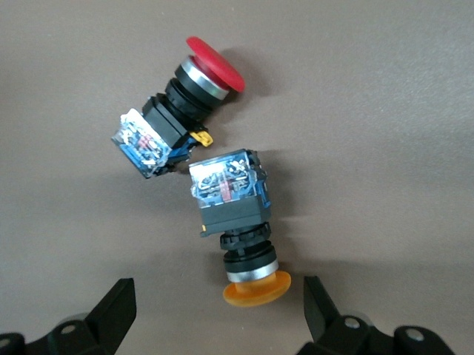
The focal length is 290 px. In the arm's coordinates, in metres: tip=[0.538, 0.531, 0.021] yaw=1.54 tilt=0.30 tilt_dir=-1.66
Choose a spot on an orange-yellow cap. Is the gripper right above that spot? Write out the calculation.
Orange-yellow cap: at (257, 292)
Spot straight below the gripper: (220, 282)
Error right in the picture ~ 0.023 m
Error up in the picture ~ 0.001 m
Picture right, in the arm's axes = (cos(yaw), sin(yaw)) = (cos(1.54), sin(1.54)) = (0.031, 1.000)
Picture up, in the arm's axes = (-sin(yaw), cos(yaw)) = (-1.000, 0.031)
Move = error right * picture right + error up * picture up = 0.023 * (0.031, 1.000) + 0.001 * (-1.000, 0.031) = (0.000, 0.023) m
Goal = tip + move = (0.538, 0.531) + (0.000, 0.023) = (0.538, 0.554) m
Distance to move = sqrt(0.000**2 + 0.023**2) = 0.023 m
Lined up (within 0.02 m)? 0.023 >= 0.02, so no
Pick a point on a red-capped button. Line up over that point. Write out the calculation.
Red-capped button: at (215, 66)
Spot straight below the gripper: (220, 282)
Error right in the picture ~ 0.005 m
Error up in the picture ~ 0.116 m
Picture right, in the arm's axes = (cos(yaw), sin(yaw)) = (cos(1.54), sin(1.54)) = (0.031, 1.000)
Picture up, in the arm's axes = (-sin(yaw), cos(yaw)) = (-1.000, 0.031)
Move = error right * picture right + error up * picture up = 0.005 * (0.031, 1.000) + 0.116 * (-1.000, 0.031) = (-0.116, 0.009) m
Goal = tip + move = (0.538, 0.531) + (-0.116, 0.009) = (0.422, 0.540) m
Distance to move = sqrt((-0.116)**2 + 0.009**2) = 0.116 m
Lined up before the move (within 0.02 m)? 0.116 >= 0.02, so no
